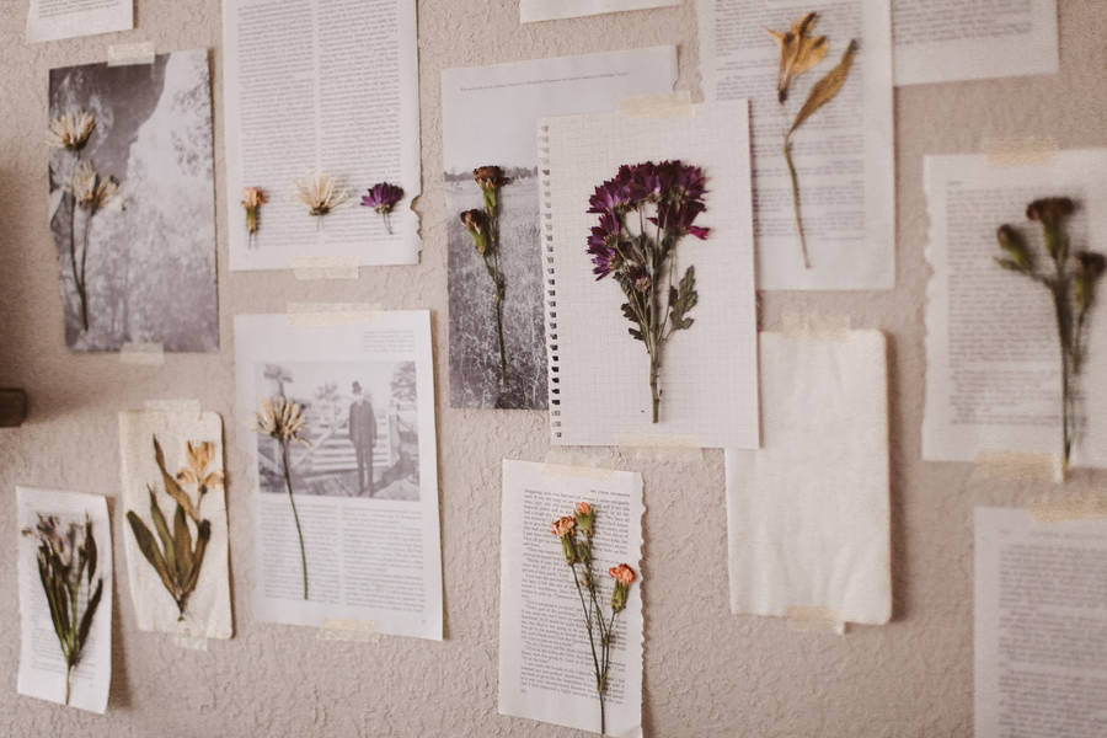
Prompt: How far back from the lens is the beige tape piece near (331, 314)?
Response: ~61.7cm.

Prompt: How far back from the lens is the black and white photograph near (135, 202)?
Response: ~64.6cm.

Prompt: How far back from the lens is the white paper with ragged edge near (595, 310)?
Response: ~56.5cm.

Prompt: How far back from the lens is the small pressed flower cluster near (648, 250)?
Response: ~55.4cm.

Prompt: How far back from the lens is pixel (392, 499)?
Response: ~61.1cm.

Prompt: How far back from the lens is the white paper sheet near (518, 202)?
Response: ~57.6cm.

